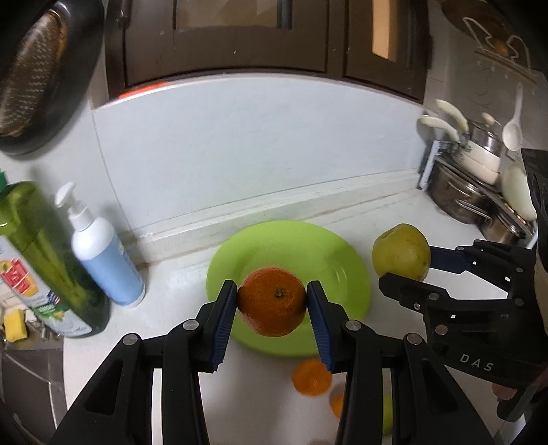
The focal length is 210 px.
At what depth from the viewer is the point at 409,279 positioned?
0.11 metres

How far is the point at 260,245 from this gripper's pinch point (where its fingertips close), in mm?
208

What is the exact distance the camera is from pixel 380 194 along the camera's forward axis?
0.46 meters

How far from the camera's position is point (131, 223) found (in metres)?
0.28

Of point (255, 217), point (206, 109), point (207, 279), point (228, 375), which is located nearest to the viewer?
point (228, 375)

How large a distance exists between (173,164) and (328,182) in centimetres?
28.1

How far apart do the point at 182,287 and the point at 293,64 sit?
0.41 m

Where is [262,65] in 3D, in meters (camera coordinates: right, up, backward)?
(-0.015, 0.270, -0.263)

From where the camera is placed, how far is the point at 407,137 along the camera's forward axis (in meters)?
0.40

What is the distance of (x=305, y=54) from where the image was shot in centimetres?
26.8

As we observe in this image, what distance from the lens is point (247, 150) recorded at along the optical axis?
0.29 m

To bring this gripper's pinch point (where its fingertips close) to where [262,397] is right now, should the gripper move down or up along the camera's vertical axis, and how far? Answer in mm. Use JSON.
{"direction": "down", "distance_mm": 147}

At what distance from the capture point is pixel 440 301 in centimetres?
8.4

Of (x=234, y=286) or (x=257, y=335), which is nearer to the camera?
(x=234, y=286)

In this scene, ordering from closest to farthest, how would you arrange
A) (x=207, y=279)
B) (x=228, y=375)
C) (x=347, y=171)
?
(x=228, y=375), (x=207, y=279), (x=347, y=171)

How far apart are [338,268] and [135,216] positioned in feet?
1.04

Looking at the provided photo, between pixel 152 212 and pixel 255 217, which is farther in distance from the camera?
pixel 255 217

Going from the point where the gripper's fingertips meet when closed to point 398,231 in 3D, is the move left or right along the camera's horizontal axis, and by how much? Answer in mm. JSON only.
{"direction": "right", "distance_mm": 88}

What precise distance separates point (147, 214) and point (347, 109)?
1.216 ft

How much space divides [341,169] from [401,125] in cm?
19.9

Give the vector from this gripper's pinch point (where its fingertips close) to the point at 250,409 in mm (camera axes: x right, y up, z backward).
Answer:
(-22, -158, -37)

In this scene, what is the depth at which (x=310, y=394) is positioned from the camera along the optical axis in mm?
162

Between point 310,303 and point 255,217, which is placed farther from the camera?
point 255,217

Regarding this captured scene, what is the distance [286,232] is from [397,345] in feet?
0.96

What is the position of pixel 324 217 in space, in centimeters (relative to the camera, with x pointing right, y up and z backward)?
(10.6, 3.0, -41.0)

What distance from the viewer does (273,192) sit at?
358 millimetres

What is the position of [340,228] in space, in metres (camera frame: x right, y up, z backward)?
(0.131, 0.006, -0.383)
